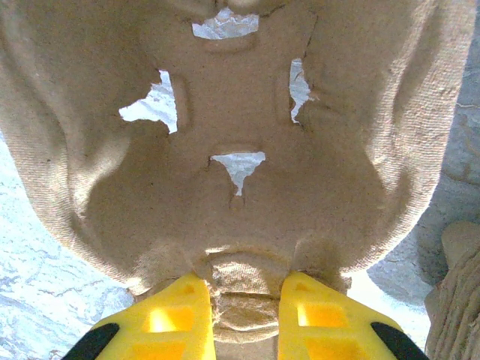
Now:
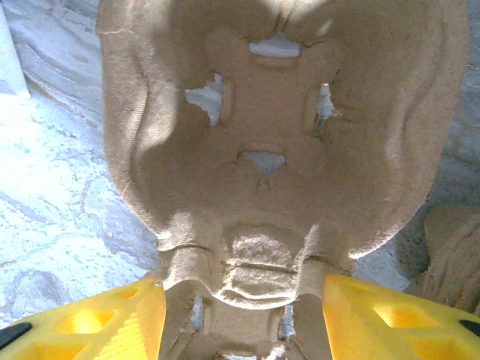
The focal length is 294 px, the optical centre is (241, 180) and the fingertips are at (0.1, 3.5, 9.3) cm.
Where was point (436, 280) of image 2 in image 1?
[449, 291]
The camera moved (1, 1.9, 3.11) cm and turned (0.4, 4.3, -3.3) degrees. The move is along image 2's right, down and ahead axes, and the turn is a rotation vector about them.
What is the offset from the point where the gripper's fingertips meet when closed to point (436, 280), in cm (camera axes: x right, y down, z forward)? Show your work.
Match in image 1: (449, 291)
Lens distortion: small
With the camera's turn undone = (449, 291) rotated by (-0.4, -4.3, 3.3) degrees = (412, 299)
Shift in x = 412 - 436 = -24 px
Pixels from centre = 412 - 241 = 171 px
Depth = (focal length * move right - pixels from centre * move ahead) / shift = (294 * 1 - 171 * 3.11) / (-24) = (294 - 531.81) / (-24) = -237.81 / (-24) = 9.9 cm
Right of the camera = (x - centre x) * depth / focal length = (436 - 241) * 9.9 / 294 = 6.6 cm
Down from the camera = (y - centre y) * depth / focal length = (280 - 180) * 9.9 / 294 = 3.4 cm
Offset = (right, down, depth) - fingertips = (6.6, 3.4, 9.9) - (0.1, 3.5, 9.3) = (6.5, -0.1, 0.6) cm
If I closed now, would that point be between the fingertips? no
